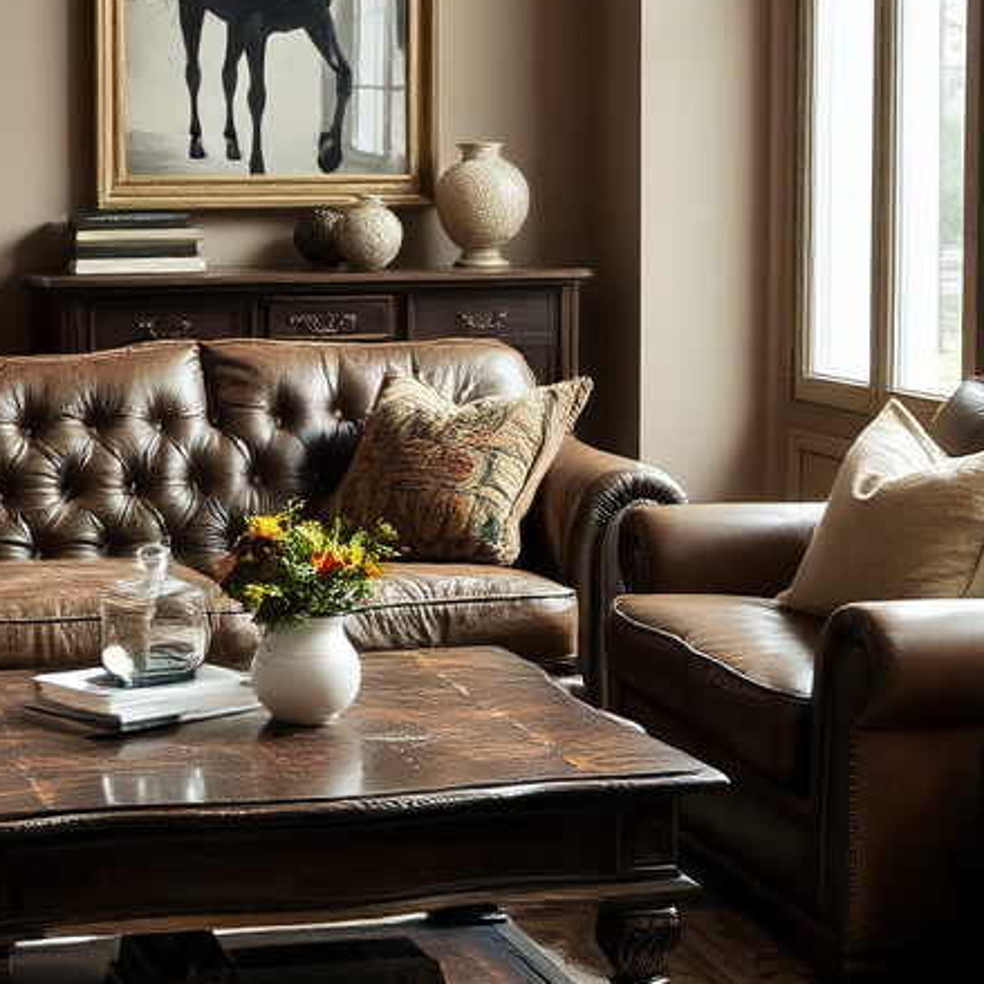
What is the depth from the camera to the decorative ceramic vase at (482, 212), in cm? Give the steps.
Edge pixels: (483, 141), (482, 267)
Real size parallel to the image plane: about 31.0 cm
Size in pixels = sqrt((483 - 482)^2 + (267 - 141)^2) = 126 px
Focal length: about 2380 px
Distance = focal length * real size / size in pixels = 2380 * 31.0 / 126 = 585.6 cm
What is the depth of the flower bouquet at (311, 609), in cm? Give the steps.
Edge pixels: (339, 519), (289, 722)
Real size parallel to the image plane: about 29.2 cm
Size in pixels = sqrt((339 - 289)^2 + (722 - 519)^2) = 209 px
Distance = focal length * real size / size in pixels = 2380 * 29.2 / 209 = 332.5 cm
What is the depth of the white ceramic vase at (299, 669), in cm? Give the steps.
Edge pixels: (306, 617), (306, 726)
Real size parallel to the image plane: about 15.3 cm
Size in pixels = 726 - 617 = 109 px
Distance = focal length * real size / size in pixels = 2380 * 15.3 / 109 = 334.1 cm
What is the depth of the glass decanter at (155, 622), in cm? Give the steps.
Edge pixels: (156, 540), (156, 684)
Real size parallel to the image plane: about 21.0 cm
Size in pixels = 684 - 540 = 144 px
Distance = focal length * real size / size in pixels = 2380 * 21.0 / 144 = 347.1 cm
